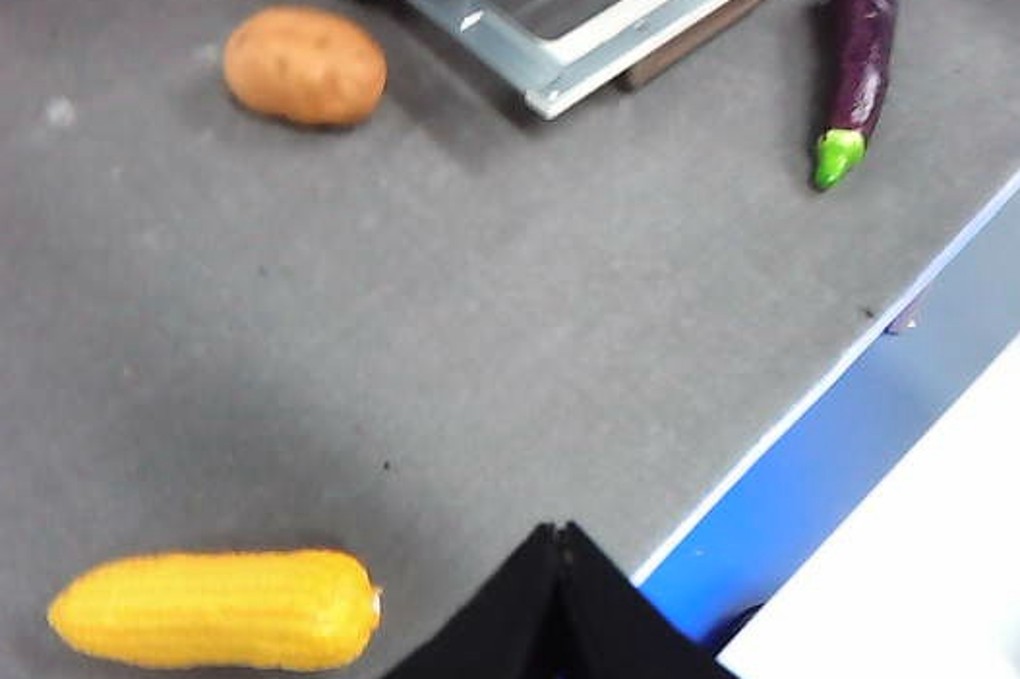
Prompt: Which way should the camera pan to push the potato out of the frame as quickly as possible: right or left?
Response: right

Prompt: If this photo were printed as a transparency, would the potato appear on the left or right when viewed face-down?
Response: right

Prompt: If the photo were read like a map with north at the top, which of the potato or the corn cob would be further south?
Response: the corn cob

